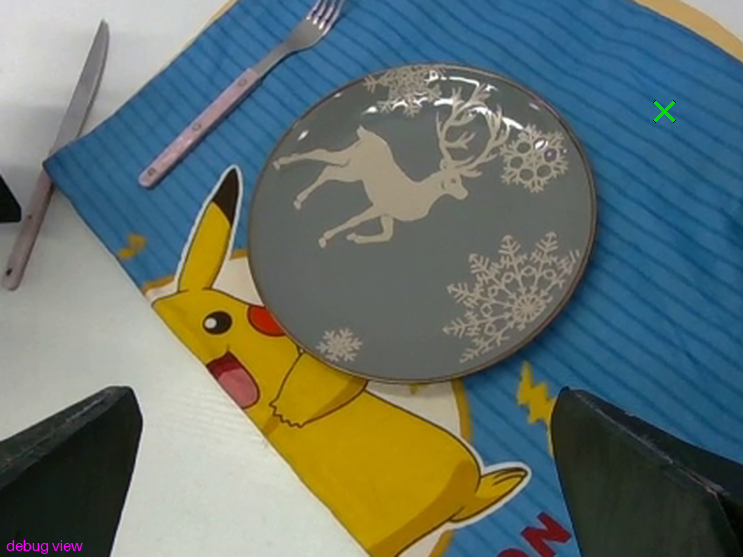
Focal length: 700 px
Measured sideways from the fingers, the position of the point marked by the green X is 0.195 m to the right.
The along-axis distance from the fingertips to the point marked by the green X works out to 0.282 m.
